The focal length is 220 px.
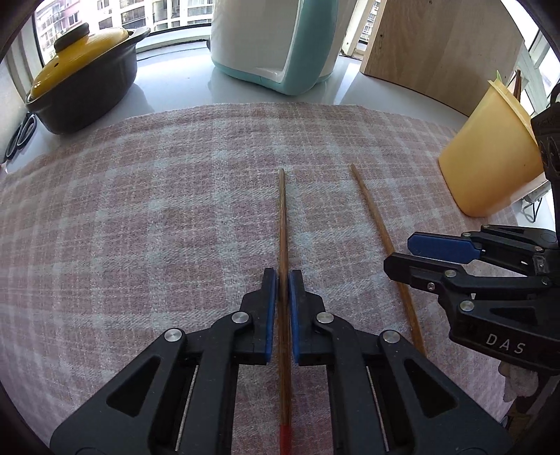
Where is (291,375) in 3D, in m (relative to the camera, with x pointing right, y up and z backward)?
(0.006, -0.090, -0.103)

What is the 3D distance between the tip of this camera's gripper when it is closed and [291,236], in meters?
0.028

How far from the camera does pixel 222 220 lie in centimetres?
13.5

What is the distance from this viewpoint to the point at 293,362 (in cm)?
10.6

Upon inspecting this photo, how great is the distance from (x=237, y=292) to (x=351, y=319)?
0.073 m

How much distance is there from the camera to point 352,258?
5.50 inches

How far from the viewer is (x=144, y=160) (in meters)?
0.144

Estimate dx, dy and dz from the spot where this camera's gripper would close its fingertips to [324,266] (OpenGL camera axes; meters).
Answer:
(0.029, 0.006, -0.004)

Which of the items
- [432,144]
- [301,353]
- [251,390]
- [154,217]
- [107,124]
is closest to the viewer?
[301,353]

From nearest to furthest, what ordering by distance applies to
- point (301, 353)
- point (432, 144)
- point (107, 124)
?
point (301, 353)
point (107, 124)
point (432, 144)

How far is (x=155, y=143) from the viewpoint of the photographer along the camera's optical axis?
6.01 inches

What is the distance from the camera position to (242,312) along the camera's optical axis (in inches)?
3.16

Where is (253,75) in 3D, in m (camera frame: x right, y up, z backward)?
(-0.029, 0.157, -0.193)

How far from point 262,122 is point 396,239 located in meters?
0.152

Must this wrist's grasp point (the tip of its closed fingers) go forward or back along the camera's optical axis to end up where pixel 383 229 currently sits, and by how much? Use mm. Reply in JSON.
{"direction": "forward", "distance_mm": 22}

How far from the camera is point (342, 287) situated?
0.427 feet

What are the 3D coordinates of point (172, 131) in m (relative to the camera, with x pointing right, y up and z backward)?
(-0.096, 0.079, -0.161)

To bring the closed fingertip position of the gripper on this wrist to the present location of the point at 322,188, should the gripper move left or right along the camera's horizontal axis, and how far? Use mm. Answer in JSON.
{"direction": "right", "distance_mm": 31}

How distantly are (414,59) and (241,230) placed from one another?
16.82 inches

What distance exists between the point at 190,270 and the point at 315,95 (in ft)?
0.735

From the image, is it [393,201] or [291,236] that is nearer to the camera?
[291,236]

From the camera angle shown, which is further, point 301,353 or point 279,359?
point 279,359

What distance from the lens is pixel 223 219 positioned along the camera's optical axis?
0.445 feet

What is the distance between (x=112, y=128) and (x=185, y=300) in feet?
0.609

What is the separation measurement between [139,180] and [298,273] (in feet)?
0.438

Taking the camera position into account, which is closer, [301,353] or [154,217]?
[301,353]

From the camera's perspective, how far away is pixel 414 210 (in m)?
0.169
